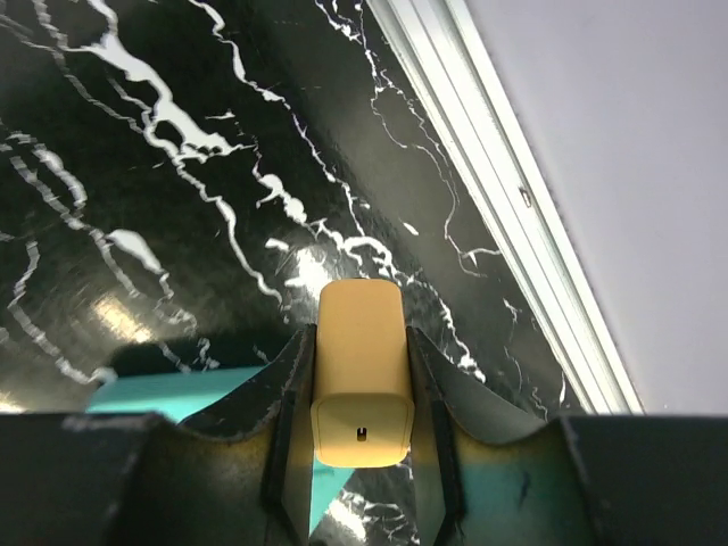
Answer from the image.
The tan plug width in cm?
2.6
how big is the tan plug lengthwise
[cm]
5.6
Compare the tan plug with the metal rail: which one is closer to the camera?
tan plug
